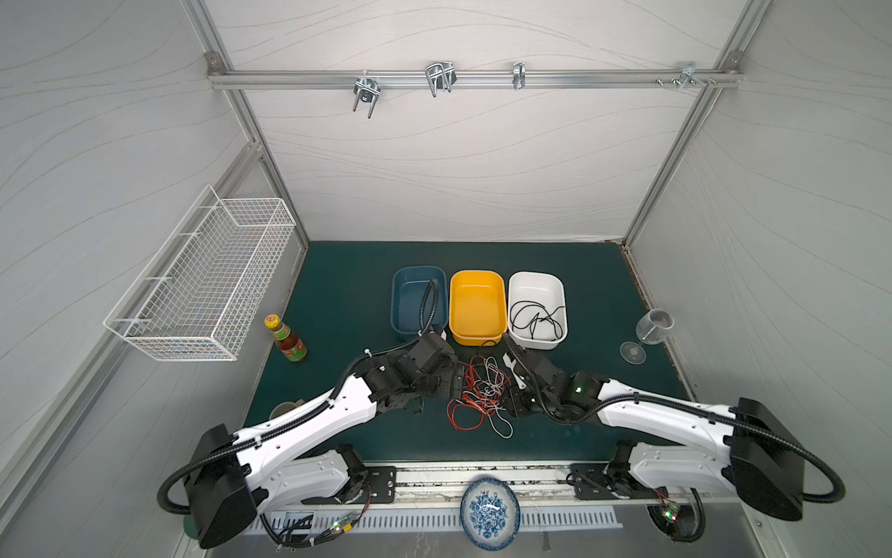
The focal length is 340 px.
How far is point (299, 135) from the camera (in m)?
0.948
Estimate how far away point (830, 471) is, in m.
0.396
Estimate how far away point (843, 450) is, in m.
0.436
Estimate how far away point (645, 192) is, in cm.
111.4
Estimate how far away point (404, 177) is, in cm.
106.4
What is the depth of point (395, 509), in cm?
72.3
